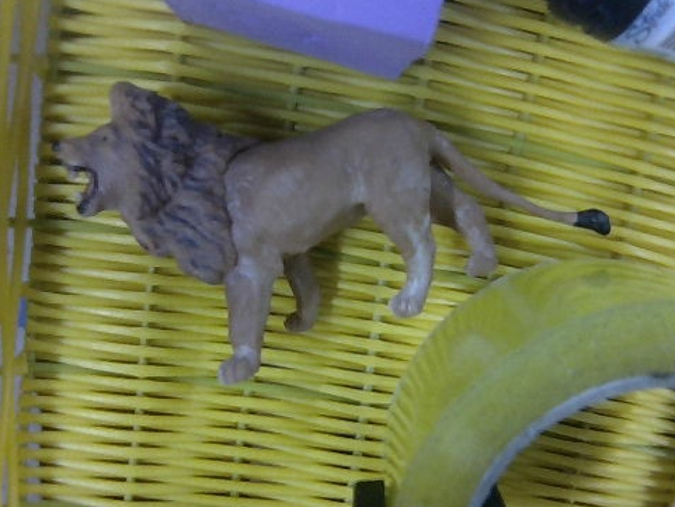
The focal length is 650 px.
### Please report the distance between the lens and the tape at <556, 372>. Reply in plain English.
Seen from the camera, the tape at <556, 372> lies at a depth of 0.116 meters.

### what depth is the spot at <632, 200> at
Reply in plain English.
Relative to the camera, the spot at <632, 200> sits at a depth of 0.193 meters.

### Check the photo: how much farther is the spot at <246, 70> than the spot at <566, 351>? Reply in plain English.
How much farther the spot at <246, 70> is than the spot at <566, 351> from the camera: 0.071 meters.

